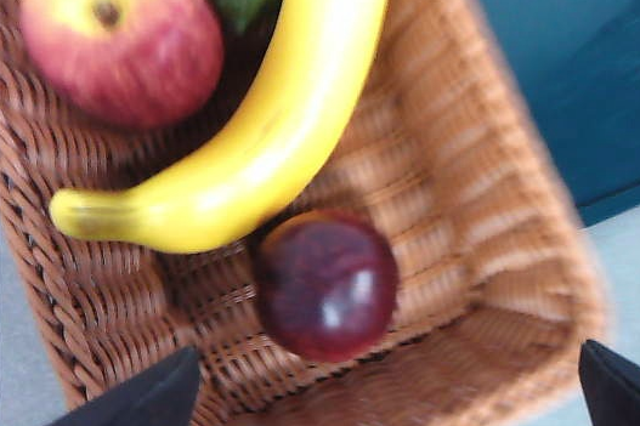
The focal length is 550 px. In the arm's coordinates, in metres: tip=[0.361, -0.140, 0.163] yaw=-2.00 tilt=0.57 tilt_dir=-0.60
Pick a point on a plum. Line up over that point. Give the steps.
Plum: at (324, 284)
Going straight down, the gripper lands at: (370, 351)
Offset right in the picture: about -0.017 m
Offset up in the picture: about 0.023 m
Picture right, in the arm's axes = (cos(yaw), sin(yaw)) = (cos(-2.00), sin(-2.00)) = (-0.416, -0.909)
Picture up, in the arm's axes = (-sin(yaw), cos(yaw)) = (0.909, -0.416)
Move = offset right * picture right + offset up * picture up = -0.017 * (-0.416, -0.909) + 0.023 * (0.909, -0.416) = (0.028, 0.006) m
New position = tip + move = (0.361, -0.140) + (0.028, 0.006) = (0.389, -0.134) m
Distance to move = sqrt(0.028^2 + 0.006^2) = 0.029 m
Already lined up (within 0.02 m)? 0.029 >= 0.02, so no
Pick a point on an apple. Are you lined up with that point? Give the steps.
Apple: at (119, 30)
Going straight down, the gripper lands at: (370, 351)
Offset right in the picture: about -0.090 m
Offset up in the picture: about 0.110 m
Picture right, in the arm's axes = (cos(yaw), sin(yaw)) = (cos(-2.00), sin(-2.00)) = (-0.416, -0.909)
Picture up, in the arm's axes = (-sin(yaw), cos(yaw)) = (0.909, -0.416)
Move = offset right * picture right + offset up * picture up = -0.090 * (-0.416, -0.909) + 0.110 * (0.909, -0.416) = (0.137, 0.036) m
New position = tip + move = (0.361, -0.140) + (0.137, 0.036) = (0.498, -0.104) m
Distance to move = sqrt(0.137^2 + 0.036^2) = 0.142 m
Lined up (within 0.02 m)? 0.142 >= 0.02, so no
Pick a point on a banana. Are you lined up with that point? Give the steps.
Banana: at (267, 117)
Going straight down, the gripper lands at: (370, 351)
Offset right in the picture: about -0.042 m
Offset up in the picture: about 0.091 m
Picture right, in the arm's axes = (cos(yaw), sin(yaw)) = (cos(-2.00), sin(-2.00)) = (-0.416, -0.909)
Picture up, in the arm's axes = (-sin(yaw), cos(yaw)) = (0.909, -0.416)
Move = offset right * picture right + offset up * picture up = -0.042 * (-0.416, -0.909) + 0.091 * (0.909, -0.416) = (0.100, 0.000) m
New position = tip + move = (0.361, -0.140) + (0.100, 0.000) = (0.461, -0.140) m
Distance to move = sqrt(0.100^2 + 0.000^2) = 0.100 m
Lined up (within 0.02 m)? 0.100 >= 0.02, so no
